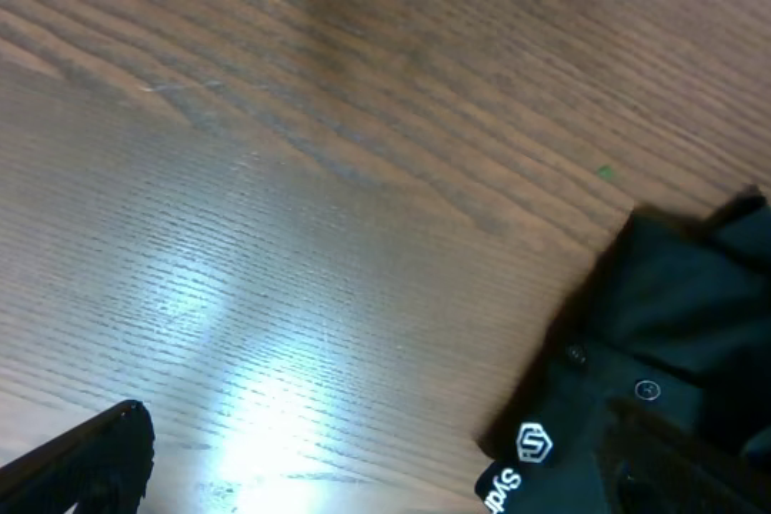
Fingers up or down in cam image for the white logo located at (533, 443): Down.
forward reach from fingertips to the garment located at (681, 329): 14.5 centimeters.
the white logo located at (533, 443) ahead of fingertips along the gripper's pointing direction: 12.6 centimeters.
the white logo located at (533, 443) L-R distance from jaws: Right 10.1 centimeters.
the garment located at (681, 329) lateral side relative to the gripper: Right.
